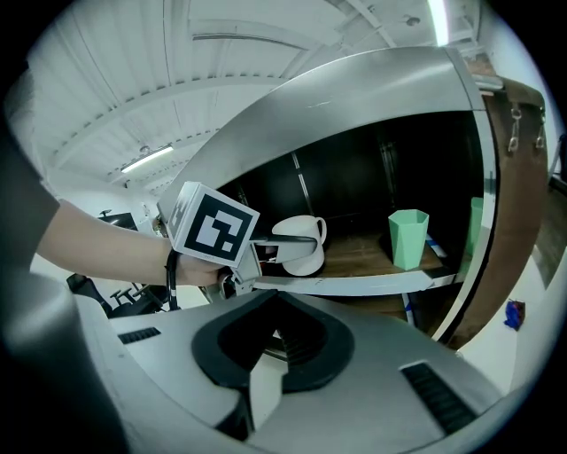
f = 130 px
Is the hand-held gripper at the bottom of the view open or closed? I can't tell for certain
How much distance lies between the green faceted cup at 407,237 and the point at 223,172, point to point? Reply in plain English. Somewhere around 299 mm.
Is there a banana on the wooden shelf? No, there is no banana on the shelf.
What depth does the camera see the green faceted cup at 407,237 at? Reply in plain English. Somewhere near 164 mm.
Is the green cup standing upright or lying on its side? The green cup is standing upright.
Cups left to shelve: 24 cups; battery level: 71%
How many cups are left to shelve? There are 24 cups left to shelve.
